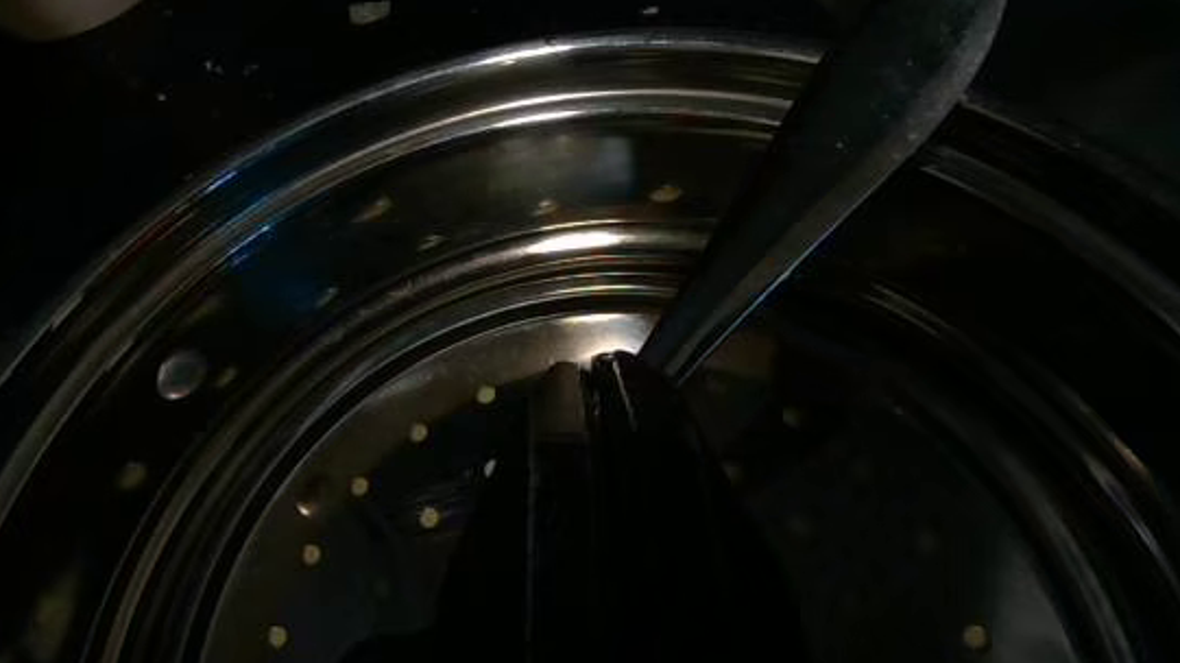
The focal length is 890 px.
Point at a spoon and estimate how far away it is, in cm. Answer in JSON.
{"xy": [832, 151], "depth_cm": 10.6}
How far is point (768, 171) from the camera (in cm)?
11.0
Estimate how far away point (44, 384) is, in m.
0.13
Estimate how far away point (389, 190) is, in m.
0.15
